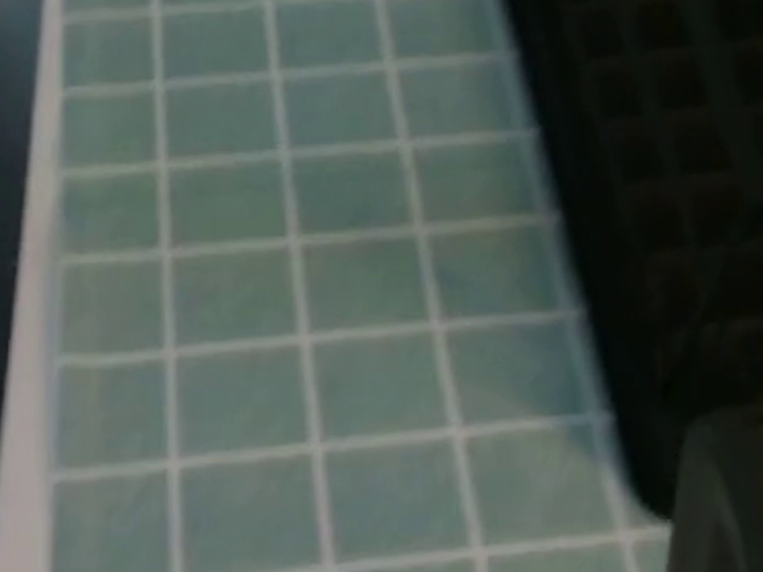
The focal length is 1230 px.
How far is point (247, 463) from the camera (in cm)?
44.0
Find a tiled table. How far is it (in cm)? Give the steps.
Location: (263, 200)
Edge pixels: (55, 262), (566, 262)
Apparent span = 566 - 55 = 511 px
Real span ~ 20.4 cm
Distance = focal length * real span / apparent span = 1230 * 20.4 / 511 = 49.1 cm
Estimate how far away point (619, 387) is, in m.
0.453
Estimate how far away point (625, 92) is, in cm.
53.8
